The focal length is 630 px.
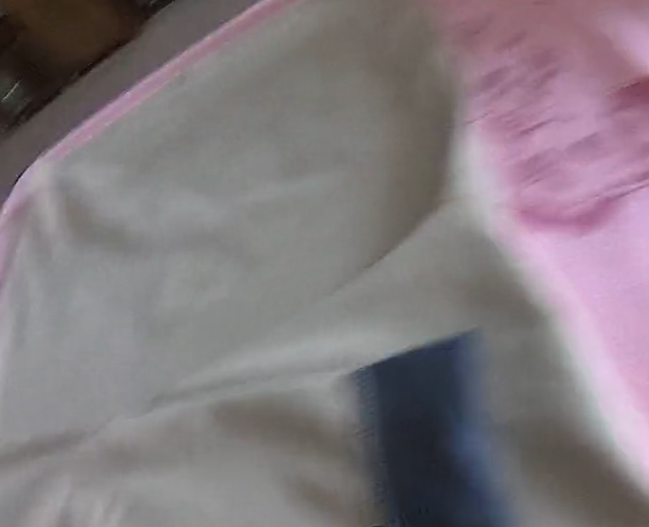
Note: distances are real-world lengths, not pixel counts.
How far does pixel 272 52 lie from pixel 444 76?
7.08 inches

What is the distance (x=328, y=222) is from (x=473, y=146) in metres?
0.078

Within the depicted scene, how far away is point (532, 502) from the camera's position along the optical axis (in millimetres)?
174

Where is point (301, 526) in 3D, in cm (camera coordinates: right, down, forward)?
(-0.8, 9.3, 21.2)

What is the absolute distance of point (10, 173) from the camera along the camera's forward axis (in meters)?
2.129

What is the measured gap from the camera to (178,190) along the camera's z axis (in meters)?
0.412

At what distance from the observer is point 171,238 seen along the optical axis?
381 mm

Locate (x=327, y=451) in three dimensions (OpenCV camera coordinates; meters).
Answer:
(0.001, 0.069, 0.226)

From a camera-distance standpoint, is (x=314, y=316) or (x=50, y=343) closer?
(x=314, y=316)

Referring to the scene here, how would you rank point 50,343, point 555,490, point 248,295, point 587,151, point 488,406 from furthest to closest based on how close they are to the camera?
point 50,343 → point 248,295 → point 587,151 → point 488,406 → point 555,490

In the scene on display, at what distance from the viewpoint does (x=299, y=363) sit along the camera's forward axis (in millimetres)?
261

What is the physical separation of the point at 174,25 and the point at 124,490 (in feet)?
6.613

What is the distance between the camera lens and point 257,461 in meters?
0.241

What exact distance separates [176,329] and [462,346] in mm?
161

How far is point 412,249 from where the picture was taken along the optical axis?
0.263 meters

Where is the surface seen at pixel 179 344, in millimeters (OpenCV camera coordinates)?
(-73, 39, 313)

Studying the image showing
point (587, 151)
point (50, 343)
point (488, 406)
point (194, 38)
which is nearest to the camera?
point (488, 406)

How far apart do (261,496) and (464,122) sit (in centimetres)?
19.6

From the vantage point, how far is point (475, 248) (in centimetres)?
24.6

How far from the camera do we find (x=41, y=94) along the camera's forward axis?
2.364 m

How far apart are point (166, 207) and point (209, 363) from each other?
15.3 cm

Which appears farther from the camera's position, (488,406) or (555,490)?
(488,406)

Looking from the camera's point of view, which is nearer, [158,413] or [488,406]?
[488,406]
